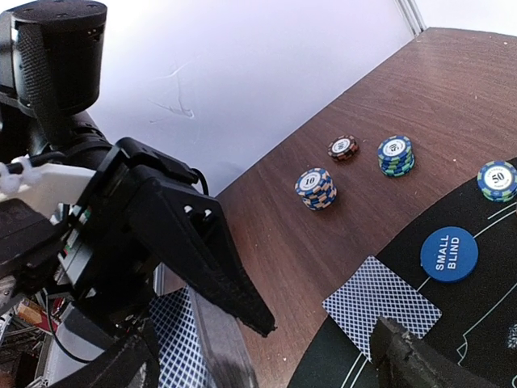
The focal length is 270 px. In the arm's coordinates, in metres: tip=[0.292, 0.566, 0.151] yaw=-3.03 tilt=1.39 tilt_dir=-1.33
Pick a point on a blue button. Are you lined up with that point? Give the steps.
Blue button: at (449, 252)
Going straight down, the gripper lands at: (367, 384)
Error right in the picture ≈ 0.092 m
Error up in the picture ≈ 0.072 m
Picture right, in the arm's axes = (cos(yaw), sin(yaw)) = (cos(-3.03), sin(-3.03)) = (-0.994, -0.111)
Picture up, in the arm's axes = (-sin(yaw), cos(yaw)) = (0.111, -0.994)
Move = error right × picture right + error up × picture up = 0.092 × (-0.994, -0.111) + 0.072 × (0.111, -0.994) = (-0.083, -0.082) m
Goal = tip + move = (0.292, 0.566) + (-0.083, -0.082) = (0.209, 0.484) m
Length of the move = √((-0.083)² + (-0.082)²) = 0.117 m
Lined up (within 0.02 m)? 0.117 ≥ 0.02, so no
